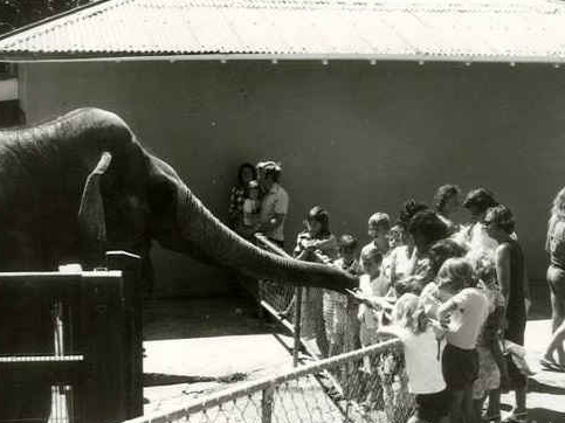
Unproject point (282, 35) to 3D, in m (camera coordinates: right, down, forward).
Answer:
(0.00, -2.20, 12.03)

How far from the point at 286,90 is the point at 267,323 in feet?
10.6

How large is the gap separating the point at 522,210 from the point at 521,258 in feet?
20.9

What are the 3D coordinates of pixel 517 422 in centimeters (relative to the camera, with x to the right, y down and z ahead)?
(163, 147, 664)

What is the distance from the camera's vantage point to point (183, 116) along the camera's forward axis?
39.3 ft

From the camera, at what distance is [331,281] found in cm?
684

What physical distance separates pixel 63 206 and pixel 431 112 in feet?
23.4

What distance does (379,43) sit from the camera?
1205 cm

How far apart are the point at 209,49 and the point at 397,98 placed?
2715 mm

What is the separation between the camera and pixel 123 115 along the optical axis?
11.8m

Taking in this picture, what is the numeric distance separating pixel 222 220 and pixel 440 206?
5.22 metres

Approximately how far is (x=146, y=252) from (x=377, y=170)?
5637 mm

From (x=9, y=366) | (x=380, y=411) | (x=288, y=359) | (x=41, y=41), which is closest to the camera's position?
(x=9, y=366)

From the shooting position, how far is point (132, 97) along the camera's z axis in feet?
38.7

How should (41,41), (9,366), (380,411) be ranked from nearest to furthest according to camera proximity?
(9,366)
(380,411)
(41,41)

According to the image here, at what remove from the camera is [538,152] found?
1295 centimetres

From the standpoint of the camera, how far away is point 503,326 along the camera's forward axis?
6.60m

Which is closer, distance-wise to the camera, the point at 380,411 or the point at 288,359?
the point at 380,411

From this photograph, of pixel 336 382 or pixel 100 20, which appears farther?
pixel 100 20

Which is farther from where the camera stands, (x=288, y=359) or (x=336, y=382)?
(x=288, y=359)

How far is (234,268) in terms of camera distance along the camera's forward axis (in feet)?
23.3

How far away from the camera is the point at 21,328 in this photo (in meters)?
5.10

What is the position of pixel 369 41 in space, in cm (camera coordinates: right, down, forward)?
(109, -214, 1210)
